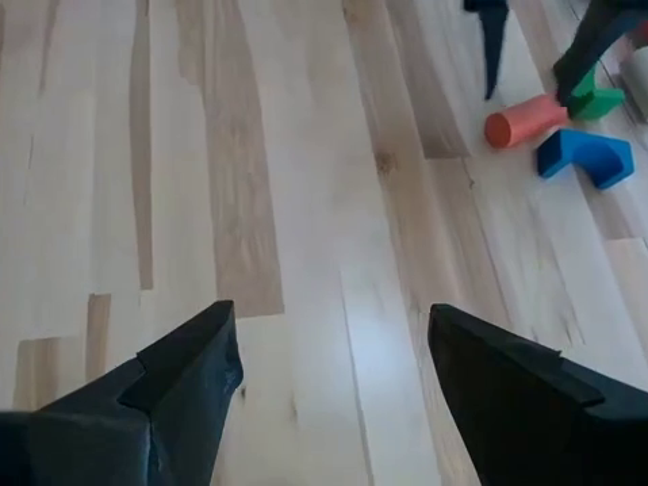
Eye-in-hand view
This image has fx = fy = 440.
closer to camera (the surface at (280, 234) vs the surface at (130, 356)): the surface at (130, 356)
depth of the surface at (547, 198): 37.5 centimeters
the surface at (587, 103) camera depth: 39.2 centimeters
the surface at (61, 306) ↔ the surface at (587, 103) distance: 44.9 centimeters
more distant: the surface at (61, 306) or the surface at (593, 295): the surface at (593, 295)
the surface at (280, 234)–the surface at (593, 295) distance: 24.5 centimeters
